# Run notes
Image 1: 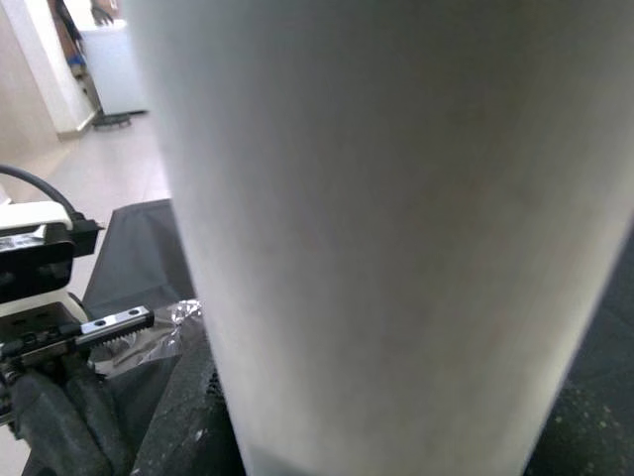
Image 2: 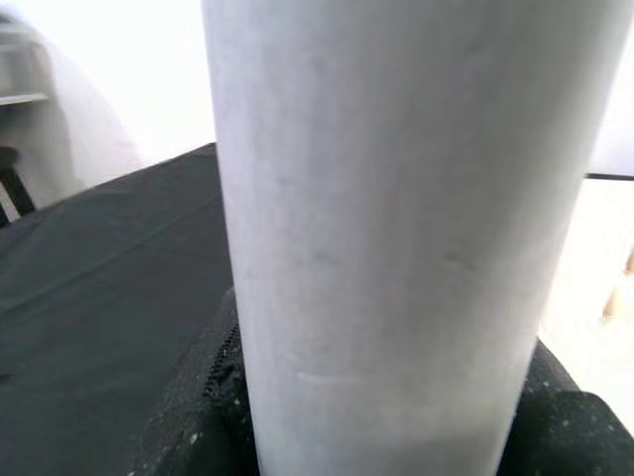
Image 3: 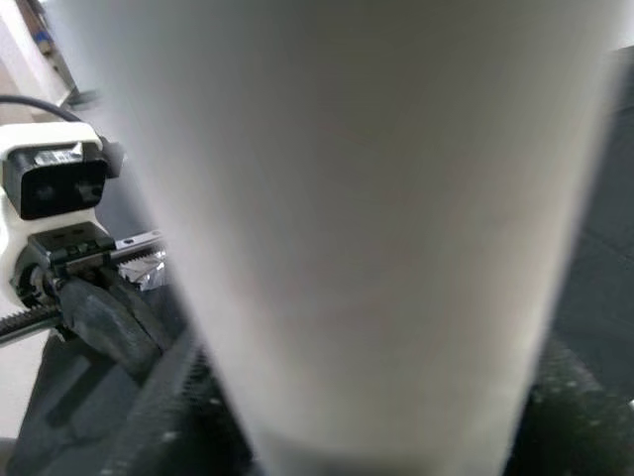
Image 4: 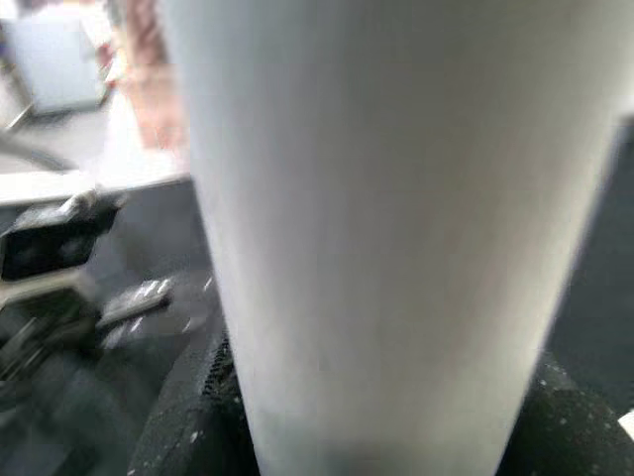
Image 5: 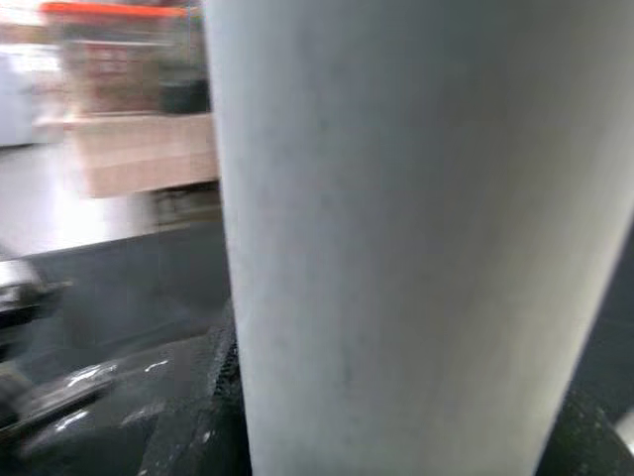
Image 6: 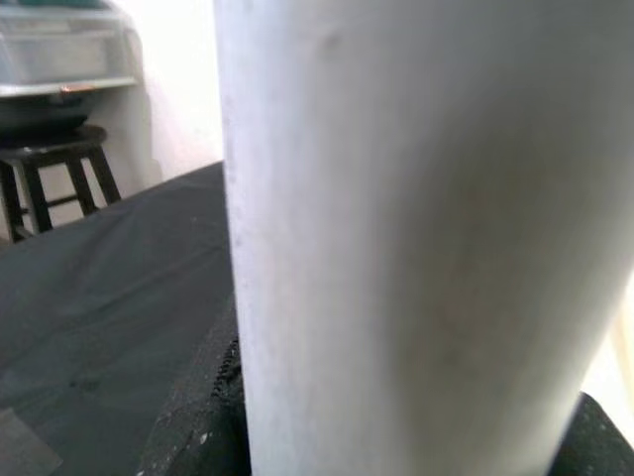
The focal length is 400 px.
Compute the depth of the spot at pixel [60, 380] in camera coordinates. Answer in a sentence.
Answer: From the look of it, the spot at pixel [60, 380] is 0.275 metres from the camera.
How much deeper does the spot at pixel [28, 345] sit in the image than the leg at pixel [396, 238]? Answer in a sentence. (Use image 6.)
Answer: Compared with the leg at pixel [396, 238], the spot at pixel [28, 345] is farther from the lens by 0.257 metres.
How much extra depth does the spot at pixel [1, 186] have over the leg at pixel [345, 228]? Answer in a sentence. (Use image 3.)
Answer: Subtracting the depth of the leg at pixel [345, 228] from that of the spot at pixel [1, 186] gives 0.149 metres.
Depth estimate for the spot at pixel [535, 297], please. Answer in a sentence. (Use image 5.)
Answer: The camera is separated from the spot at pixel [535, 297] by 0.048 metres.
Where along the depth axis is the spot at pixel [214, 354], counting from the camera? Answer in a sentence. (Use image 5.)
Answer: The spot at pixel [214, 354] is at a depth of 0.067 metres.
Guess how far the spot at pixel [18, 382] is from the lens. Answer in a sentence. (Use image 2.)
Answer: In camera coordinates, the spot at pixel [18, 382] has a depth of 0.267 metres.
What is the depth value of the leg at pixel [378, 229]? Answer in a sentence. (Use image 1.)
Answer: The camera sees the leg at pixel [378, 229] at a depth of 0.046 metres.
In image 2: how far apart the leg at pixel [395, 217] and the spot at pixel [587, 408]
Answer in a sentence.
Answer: The spot at pixel [587, 408] lies at a distance from the leg at pixel [395, 217] of about 0.045 metres.
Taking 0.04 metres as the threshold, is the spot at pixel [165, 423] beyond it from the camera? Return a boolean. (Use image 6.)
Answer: true
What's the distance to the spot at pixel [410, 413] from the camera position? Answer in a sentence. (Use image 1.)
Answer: Looking through the camera, the spot at pixel [410, 413] is about 0.059 metres away.
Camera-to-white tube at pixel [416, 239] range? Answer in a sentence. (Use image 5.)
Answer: Along the camera's viewing axis, the white tube at pixel [416, 239] is 0.043 metres out.
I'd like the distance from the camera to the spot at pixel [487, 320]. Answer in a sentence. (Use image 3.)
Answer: The estimated depth of the spot at pixel [487, 320] from the camera is 0.054 metres.
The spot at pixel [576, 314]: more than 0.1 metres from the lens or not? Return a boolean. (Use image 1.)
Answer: false
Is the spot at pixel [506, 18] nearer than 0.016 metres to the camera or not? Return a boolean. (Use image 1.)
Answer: false
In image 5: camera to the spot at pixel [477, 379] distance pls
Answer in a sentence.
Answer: The spot at pixel [477, 379] sits 0.052 metres from the camera.
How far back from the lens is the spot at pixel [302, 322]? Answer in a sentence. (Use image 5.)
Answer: The camera sees the spot at pixel [302, 322] at a depth of 0.051 metres.
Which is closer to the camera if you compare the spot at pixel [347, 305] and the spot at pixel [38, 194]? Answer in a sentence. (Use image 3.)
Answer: Between the spot at pixel [347, 305] and the spot at pixel [38, 194], the one more in the foreground is the spot at pixel [347, 305].
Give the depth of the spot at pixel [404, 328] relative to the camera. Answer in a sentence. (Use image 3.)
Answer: Along the camera's viewing axis, the spot at pixel [404, 328] is 0.052 metres out.
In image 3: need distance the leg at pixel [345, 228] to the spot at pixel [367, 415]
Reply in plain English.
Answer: Straight-line distance, the leg at pixel [345, 228] to the spot at pixel [367, 415]: 0.031 metres.
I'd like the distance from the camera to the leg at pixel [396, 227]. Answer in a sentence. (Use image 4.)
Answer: The range from the camera to the leg at pixel [396, 227] is 0.044 metres.
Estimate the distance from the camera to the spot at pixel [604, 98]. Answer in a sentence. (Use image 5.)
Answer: From where the picture was taken, the spot at pixel [604, 98] is about 0.039 metres away.
